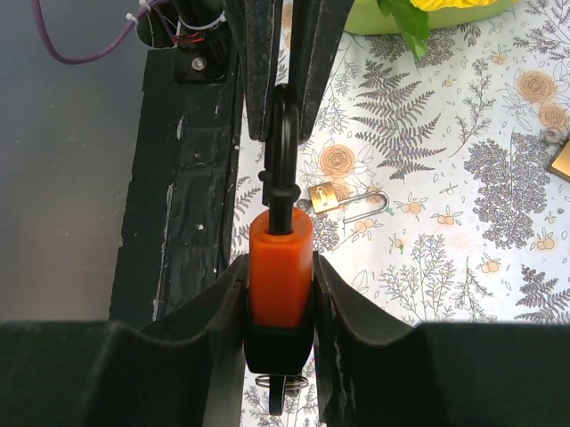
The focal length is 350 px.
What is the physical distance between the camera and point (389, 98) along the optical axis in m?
0.405

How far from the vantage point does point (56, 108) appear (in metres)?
0.464

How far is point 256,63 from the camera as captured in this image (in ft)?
0.302

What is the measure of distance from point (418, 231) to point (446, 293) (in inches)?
2.61

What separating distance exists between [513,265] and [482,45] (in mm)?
258

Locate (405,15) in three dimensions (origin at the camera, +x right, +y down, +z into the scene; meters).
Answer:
(0.113, -0.190, 0.326)

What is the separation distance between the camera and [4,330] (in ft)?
0.112

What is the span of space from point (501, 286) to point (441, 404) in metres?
0.369

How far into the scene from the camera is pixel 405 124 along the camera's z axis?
0.394 metres

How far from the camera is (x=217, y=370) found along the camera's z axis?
68 mm

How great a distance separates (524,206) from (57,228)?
0.524 meters

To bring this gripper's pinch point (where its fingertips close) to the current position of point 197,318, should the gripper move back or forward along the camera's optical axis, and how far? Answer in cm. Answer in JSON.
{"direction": "back", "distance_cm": 6.8}

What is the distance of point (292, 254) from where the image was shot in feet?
0.311

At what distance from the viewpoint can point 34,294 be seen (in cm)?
40.0

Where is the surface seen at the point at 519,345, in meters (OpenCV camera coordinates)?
(0.022, 0.012, 0.033)

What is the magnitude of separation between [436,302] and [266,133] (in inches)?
11.99

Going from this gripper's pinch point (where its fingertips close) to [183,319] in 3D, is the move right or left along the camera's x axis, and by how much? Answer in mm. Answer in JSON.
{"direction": "left", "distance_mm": 22}

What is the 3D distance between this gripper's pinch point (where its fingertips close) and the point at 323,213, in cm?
23.5

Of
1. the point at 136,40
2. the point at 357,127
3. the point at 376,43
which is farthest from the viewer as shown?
the point at 136,40

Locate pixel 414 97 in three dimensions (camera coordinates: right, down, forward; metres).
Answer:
(0.149, -0.138, 0.401)

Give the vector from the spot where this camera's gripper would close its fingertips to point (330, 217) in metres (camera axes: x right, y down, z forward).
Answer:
(0.050, -0.019, 0.228)

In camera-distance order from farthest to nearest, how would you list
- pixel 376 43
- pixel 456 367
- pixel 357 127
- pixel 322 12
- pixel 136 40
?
pixel 136 40, pixel 376 43, pixel 357 127, pixel 322 12, pixel 456 367

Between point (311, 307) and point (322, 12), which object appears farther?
point (311, 307)

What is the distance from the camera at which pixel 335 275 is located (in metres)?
0.117

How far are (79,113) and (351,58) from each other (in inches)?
14.09

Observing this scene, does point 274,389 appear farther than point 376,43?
No
